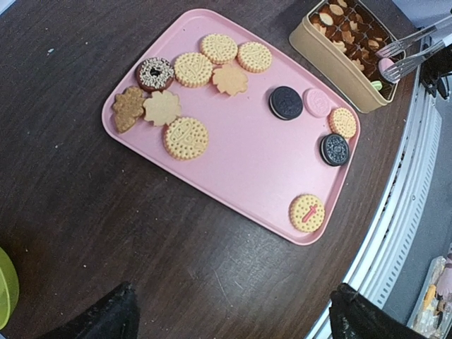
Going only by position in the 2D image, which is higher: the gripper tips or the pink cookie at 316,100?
the pink cookie at 316,100

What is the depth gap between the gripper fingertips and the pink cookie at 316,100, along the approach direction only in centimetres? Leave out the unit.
26.5

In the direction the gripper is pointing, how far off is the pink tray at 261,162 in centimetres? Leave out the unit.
20.3

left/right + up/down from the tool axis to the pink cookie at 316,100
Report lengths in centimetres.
11.4 right, 5.7 up

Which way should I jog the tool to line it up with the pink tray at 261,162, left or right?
right

